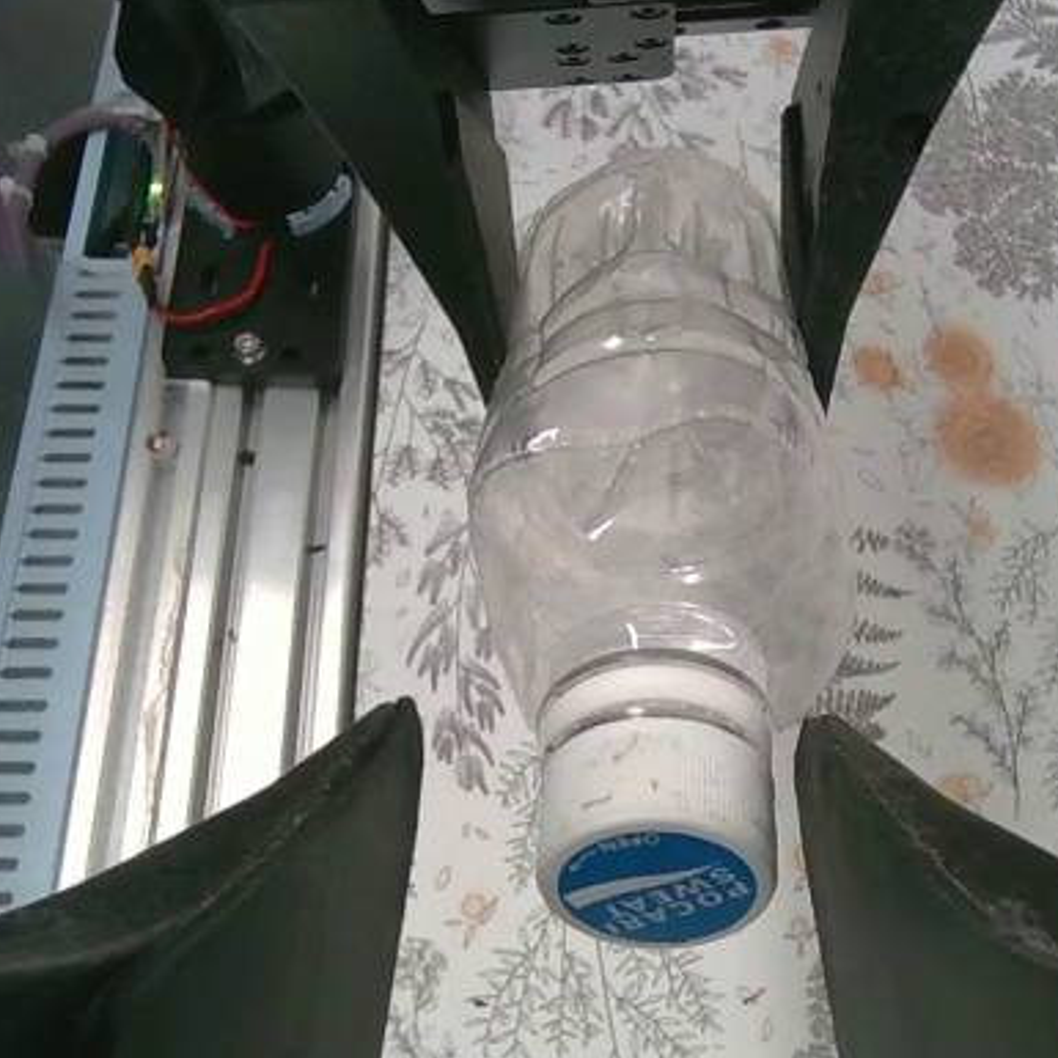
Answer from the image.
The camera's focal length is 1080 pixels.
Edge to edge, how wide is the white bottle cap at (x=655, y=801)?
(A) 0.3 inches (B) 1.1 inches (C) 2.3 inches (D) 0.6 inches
(B) 1.1 inches
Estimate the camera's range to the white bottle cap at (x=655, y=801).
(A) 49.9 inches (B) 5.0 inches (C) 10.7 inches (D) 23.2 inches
(B) 5.0 inches
